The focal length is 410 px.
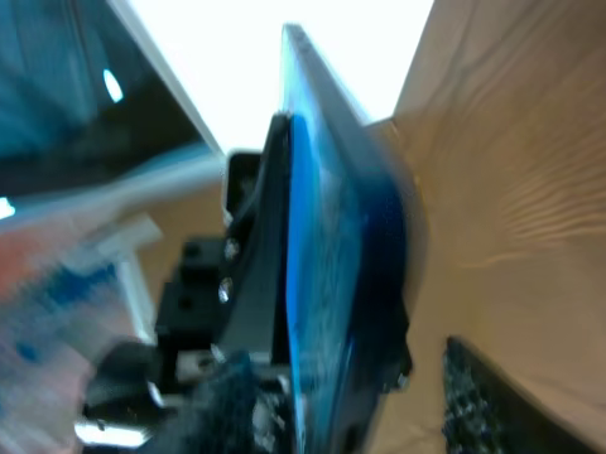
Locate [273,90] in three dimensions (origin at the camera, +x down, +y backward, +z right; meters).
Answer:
(-0.207, -0.623, -0.044)

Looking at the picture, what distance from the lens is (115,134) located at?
681 millimetres

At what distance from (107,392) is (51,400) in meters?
0.607

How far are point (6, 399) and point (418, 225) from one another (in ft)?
2.554

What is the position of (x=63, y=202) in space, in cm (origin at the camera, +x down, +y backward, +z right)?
(-4.6, -80.2, -44.6)

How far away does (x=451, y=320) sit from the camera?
0.780 m

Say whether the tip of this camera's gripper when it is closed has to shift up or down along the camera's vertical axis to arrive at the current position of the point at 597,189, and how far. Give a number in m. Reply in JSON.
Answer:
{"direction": "up", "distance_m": 0.068}

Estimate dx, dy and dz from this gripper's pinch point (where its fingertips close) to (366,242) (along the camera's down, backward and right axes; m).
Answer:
(-0.033, 0.049, 0.000)

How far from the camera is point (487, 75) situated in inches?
18.04

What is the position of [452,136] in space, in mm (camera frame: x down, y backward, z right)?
(-137, -604, 227)

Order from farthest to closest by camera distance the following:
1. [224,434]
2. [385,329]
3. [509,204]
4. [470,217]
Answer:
1. [470,217]
2. [509,204]
3. [224,434]
4. [385,329]

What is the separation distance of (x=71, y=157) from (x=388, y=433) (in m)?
0.737

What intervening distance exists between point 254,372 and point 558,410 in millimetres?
614

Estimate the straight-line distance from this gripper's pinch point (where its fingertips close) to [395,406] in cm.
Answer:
74.6

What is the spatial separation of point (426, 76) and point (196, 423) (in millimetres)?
650

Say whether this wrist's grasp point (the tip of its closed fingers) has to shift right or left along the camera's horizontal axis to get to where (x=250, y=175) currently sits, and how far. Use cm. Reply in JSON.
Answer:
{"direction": "left", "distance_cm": 3.3}

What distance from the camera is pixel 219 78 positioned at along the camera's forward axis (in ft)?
1.839

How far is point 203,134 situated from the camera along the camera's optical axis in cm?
69.5

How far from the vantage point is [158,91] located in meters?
0.603

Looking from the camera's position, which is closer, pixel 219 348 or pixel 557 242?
pixel 219 348

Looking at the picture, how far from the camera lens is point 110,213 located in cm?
79.8

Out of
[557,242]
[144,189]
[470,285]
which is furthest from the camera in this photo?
[144,189]

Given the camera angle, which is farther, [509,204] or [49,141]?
[49,141]

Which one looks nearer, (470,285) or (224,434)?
(224,434)

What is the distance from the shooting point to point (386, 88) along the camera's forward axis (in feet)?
2.363

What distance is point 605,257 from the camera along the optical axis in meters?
0.369

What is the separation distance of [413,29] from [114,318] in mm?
674
